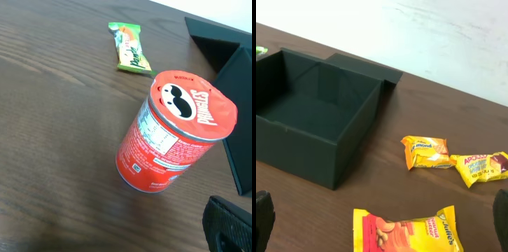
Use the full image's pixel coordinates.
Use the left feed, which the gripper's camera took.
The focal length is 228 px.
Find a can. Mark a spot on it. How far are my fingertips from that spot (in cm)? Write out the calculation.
Where the fingertips would meet: at (96, 206), depth ≈ 9.5 cm
Can: at (176, 131), depth ≈ 16.0 cm
Ahead = object depth - fingertip depth = 16.0 - 9.5 = 6.5 cm
Right of the fingertips ≈ 5.5 cm
Down from the fingertips ≈ -3.0 cm
Straight-line distance = √(ahead² + right² + down²) = √(6.5² + 5.5² + (-3.0)²) = 9.0 cm
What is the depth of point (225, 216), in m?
0.080
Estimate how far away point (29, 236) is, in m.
0.185
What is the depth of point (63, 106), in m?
0.276
